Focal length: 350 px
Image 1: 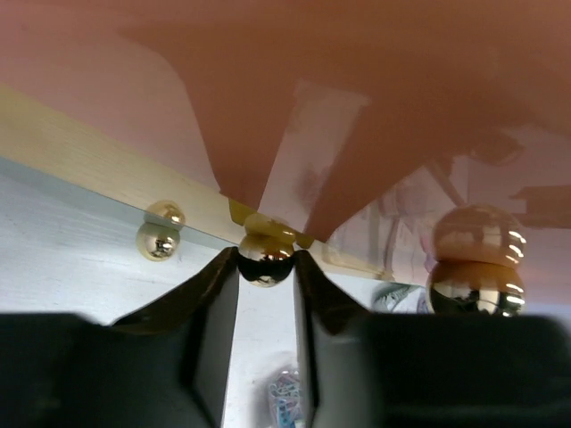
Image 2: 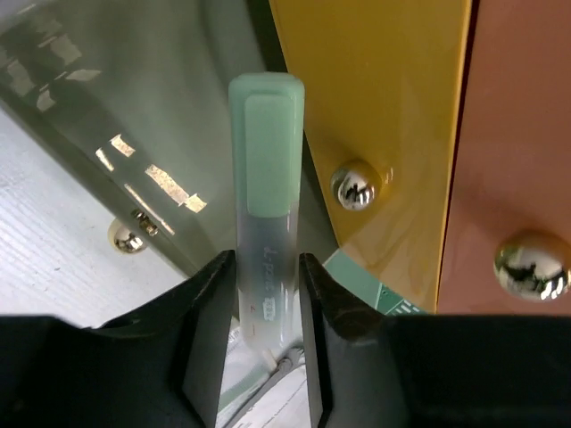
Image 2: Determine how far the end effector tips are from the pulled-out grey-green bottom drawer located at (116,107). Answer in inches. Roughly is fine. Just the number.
5
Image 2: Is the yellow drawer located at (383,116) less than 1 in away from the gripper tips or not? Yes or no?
no
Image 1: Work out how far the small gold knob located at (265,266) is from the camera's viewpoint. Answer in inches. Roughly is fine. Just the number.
5
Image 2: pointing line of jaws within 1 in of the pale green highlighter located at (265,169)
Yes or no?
no
